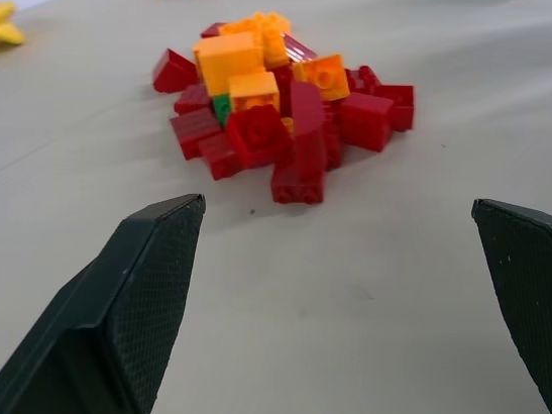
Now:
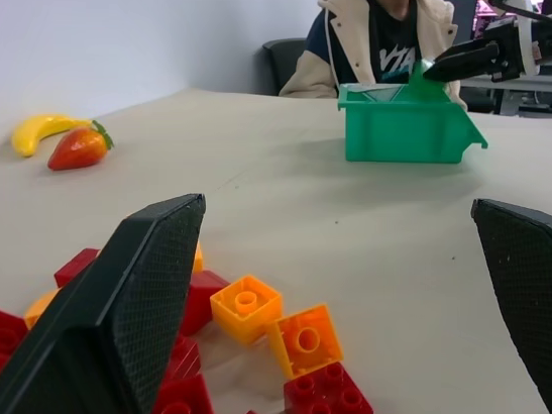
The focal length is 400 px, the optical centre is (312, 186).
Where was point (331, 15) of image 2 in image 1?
out of view
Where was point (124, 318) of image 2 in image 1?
on the gripper
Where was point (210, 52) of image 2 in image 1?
out of view
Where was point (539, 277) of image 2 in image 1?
on the gripper
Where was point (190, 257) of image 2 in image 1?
on the gripper
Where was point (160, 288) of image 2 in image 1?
on the gripper
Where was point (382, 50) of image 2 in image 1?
out of view
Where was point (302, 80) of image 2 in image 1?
out of view
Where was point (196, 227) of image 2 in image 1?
on the gripper
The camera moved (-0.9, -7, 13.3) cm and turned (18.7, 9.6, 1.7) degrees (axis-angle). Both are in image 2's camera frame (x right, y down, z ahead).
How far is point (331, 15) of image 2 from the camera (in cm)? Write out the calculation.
Match in image 1: out of view, so can't triangulate
Depth by eye ≈ 91.5 cm
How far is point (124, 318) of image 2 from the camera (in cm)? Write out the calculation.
Match in image 1: it moves with the camera, so can't triangulate
Depth by eye ≈ 6.1 cm
